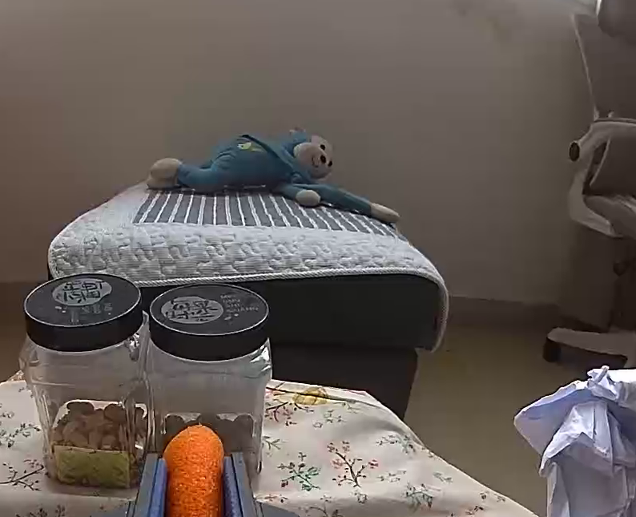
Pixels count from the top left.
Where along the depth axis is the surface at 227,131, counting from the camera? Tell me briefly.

About 119.1 cm from the camera.

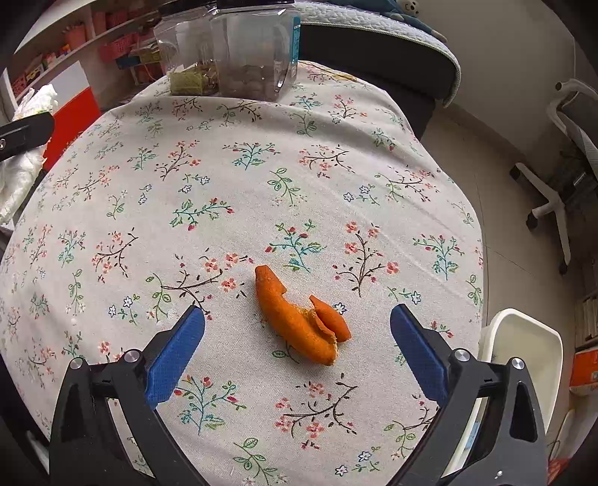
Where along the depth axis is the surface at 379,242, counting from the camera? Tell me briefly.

About 17.4 cm from the camera.

